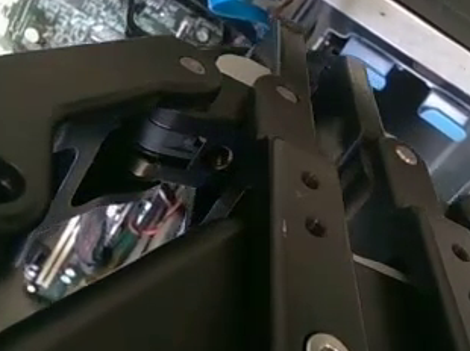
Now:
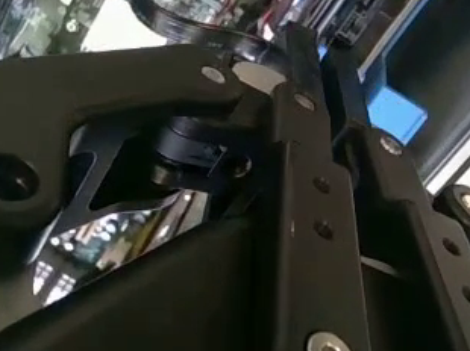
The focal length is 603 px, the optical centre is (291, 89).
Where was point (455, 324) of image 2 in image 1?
on the gripper
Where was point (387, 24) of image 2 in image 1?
hidden
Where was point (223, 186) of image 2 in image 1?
on the gripper
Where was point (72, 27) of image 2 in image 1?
hidden
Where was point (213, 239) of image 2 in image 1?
on the gripper
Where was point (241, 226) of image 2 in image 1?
on the gripper
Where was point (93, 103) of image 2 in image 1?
on the gripper
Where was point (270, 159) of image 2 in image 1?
on the gripper
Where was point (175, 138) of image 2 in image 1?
on the gripper
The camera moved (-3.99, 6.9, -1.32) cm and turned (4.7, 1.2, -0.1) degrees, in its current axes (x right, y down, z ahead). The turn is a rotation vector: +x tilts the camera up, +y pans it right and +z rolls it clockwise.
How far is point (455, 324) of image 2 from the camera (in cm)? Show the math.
In image 1: it moves with the camera, so can't triangulate
Estimated depth ≈ 7.7 cm
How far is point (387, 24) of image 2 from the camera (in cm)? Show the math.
In image 1: hidden, so can't triangulate
Estimated depth ≈ 22.7 cm
